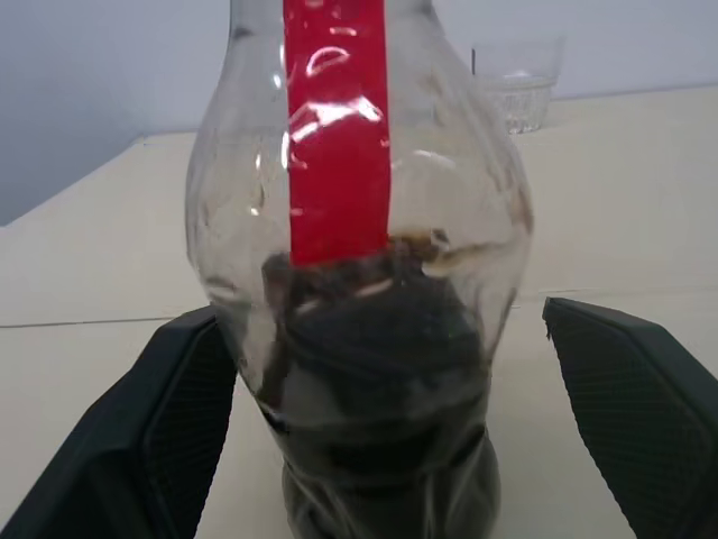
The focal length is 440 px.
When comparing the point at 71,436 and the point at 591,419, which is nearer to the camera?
the point at 71,436

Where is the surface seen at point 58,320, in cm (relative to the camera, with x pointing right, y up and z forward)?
(-15.9, -2.6, 23.1)

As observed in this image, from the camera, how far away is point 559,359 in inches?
3.78

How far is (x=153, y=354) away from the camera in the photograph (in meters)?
0.070

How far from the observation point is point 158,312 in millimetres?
227

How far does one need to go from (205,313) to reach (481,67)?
394mm

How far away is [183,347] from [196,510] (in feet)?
0.085

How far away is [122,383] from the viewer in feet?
0.212

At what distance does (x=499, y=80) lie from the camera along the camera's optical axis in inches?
15.62

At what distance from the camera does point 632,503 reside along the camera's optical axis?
0.070 meters

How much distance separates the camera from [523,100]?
392 millimetres

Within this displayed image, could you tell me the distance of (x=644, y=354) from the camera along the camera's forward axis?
0.069 m

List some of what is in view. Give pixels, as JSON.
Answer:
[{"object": "upright bottle", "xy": [359, 282]}]

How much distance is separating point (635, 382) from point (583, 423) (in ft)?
0.062

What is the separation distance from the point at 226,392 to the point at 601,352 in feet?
0.226

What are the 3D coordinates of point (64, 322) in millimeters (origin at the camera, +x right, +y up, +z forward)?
(-155, -27, 230)
